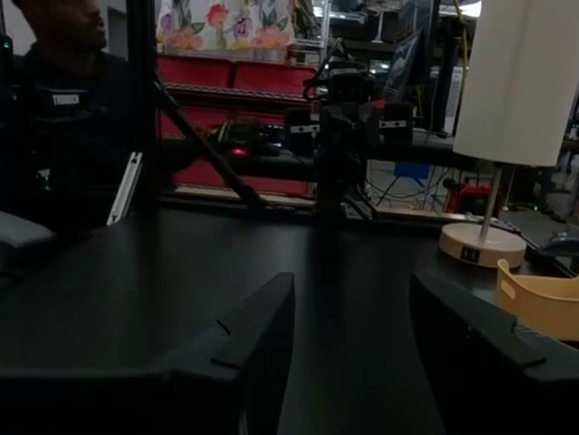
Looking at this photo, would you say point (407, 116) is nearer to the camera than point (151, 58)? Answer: Yes.
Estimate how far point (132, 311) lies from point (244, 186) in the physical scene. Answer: Approximately 38.3 cm.
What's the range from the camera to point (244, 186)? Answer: Approximately 76.8 cm.
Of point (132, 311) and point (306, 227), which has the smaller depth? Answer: Point (132, 311).
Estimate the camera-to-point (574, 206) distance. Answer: Approximately 316.3 cm.
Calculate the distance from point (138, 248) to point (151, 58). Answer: Approximately 35.4 cm.
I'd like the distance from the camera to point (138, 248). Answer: Approximately 58.5 cm.
